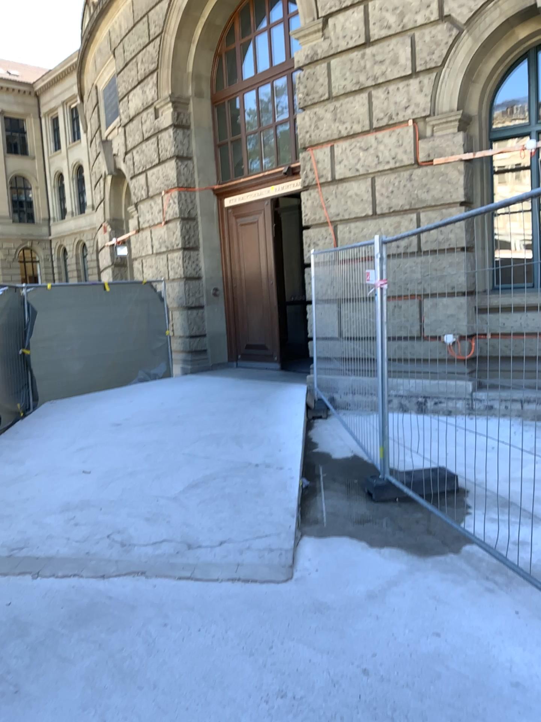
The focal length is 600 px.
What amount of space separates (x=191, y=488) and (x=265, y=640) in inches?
84.1

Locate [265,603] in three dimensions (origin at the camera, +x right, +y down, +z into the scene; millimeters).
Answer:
(-34, 1238, 3059)

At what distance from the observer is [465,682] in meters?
2.35

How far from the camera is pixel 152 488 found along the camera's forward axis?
15.7ft

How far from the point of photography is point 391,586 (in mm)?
3180

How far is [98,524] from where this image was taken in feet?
13.5

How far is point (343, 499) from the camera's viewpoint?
4527mm

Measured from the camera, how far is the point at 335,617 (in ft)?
9.47

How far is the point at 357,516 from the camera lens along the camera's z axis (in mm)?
4223

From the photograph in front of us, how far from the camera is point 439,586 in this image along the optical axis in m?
3.16

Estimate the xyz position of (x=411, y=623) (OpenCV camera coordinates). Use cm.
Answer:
(65, 123, 280)

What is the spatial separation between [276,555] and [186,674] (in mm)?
1169

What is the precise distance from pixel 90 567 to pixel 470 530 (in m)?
2.39

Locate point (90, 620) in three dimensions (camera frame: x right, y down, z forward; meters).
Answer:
(-0.88, 1.27, 2.94)

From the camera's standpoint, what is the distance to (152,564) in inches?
140
